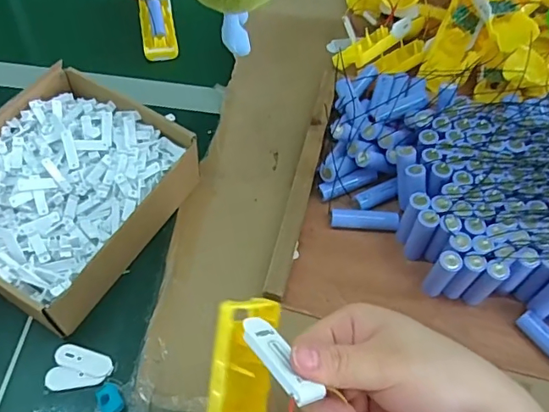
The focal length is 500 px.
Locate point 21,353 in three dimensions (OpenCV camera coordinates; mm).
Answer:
(-214, 125, 417)

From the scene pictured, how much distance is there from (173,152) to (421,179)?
0.23 m

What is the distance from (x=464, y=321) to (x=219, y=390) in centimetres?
27.1

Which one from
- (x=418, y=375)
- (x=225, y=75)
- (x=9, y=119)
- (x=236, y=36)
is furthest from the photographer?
(x=225, y=75)

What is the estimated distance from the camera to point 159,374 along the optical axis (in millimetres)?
419

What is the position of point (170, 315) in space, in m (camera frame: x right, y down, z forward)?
(-0.092, 0.098, 0.445)

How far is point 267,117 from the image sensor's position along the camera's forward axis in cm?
58.1

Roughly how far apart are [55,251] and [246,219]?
7.09 inches

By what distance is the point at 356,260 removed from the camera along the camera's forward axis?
49.3 centimetres

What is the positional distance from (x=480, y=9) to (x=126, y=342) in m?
0.54

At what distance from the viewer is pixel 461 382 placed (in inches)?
10.98

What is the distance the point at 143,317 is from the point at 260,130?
0.804 feet

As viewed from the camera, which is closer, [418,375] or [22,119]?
[418,375]

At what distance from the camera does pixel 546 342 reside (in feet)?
1.44

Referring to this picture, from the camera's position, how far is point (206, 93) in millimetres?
607

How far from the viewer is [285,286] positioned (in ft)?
1.51

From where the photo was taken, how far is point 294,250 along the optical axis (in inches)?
19.03

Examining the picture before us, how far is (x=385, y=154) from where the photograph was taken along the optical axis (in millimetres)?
510

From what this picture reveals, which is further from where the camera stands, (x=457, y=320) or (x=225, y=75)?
(x=225, y=75)

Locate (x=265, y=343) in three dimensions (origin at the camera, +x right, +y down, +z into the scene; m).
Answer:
(-0.005, 0.076, 0.277)

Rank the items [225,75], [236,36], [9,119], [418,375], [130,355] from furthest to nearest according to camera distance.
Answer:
1. [225,75]
2. [9,119]
3. [130,355]
4. [236,36]
5. [418,375]

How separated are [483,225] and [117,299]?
330 mm

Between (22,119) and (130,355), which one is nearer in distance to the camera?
(130,355)
